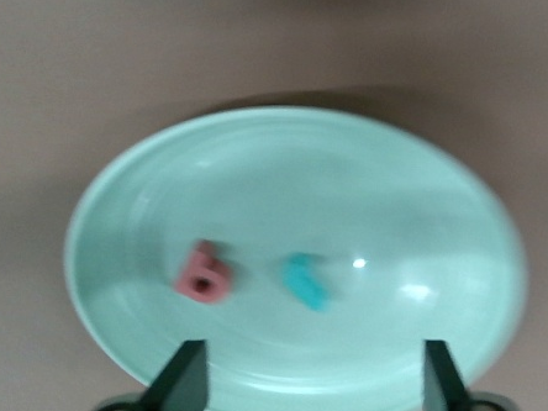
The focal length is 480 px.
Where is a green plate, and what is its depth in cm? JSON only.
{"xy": [319, 173], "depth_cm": 20.4}
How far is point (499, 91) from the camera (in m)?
0.192
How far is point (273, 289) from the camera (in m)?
0.240
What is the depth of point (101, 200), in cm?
19.6
